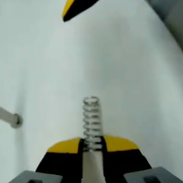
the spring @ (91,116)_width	1.8 centimeters
